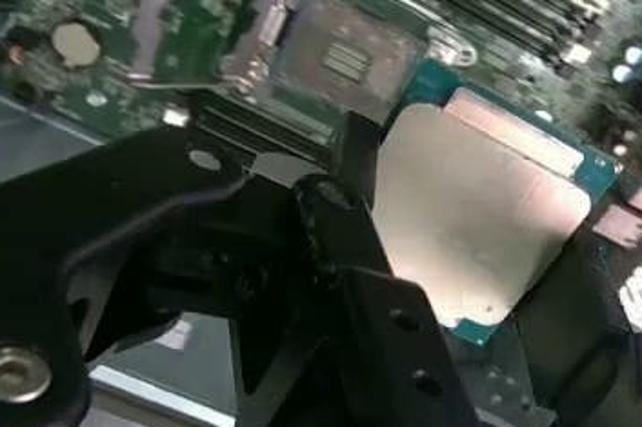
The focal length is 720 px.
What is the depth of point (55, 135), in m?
0.339
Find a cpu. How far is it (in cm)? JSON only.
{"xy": [479, 211], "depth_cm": 14.2}
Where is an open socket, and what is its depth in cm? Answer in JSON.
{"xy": [322, 48], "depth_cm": 32.9}
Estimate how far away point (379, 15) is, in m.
0.321
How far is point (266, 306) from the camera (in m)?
0.106
